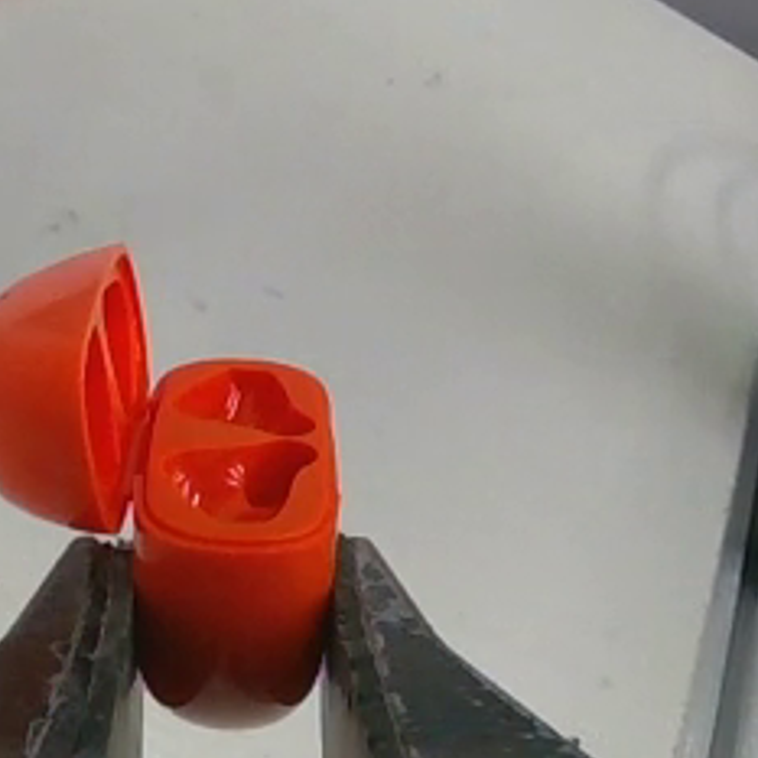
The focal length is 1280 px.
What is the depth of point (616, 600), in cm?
38.5
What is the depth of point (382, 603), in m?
0.119
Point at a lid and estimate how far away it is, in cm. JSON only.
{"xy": [53, 362], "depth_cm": 12.2}
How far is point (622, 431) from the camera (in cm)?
43.9
